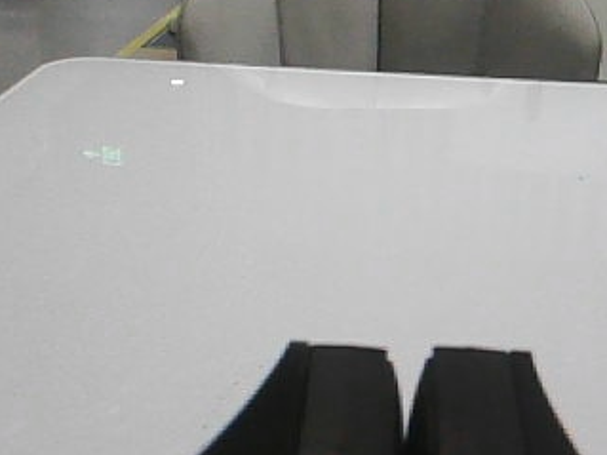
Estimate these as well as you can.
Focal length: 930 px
Q: Of the two, the spot at pixel (381, 406) and the spot at pixel (333, 170), which one is farther back?
A: The spot at pixel (333, 170) is more distant.
Q: Need depth of the spot at pixel (510, 37) from the camera.
A: Roughly 106.7 centimetres.
Q: Which is nearest the camera out of the spot at pixel (501, 339) and the spot at pixel (290, 435)?
A: The spot at pixel (290, 435) sits closer.
Q: Do you think the spot at pixel (274, 442) or the spot at pixel (581, 315) is closer to the camera?
A: The spot at pixel (274, 442), by the look of it.
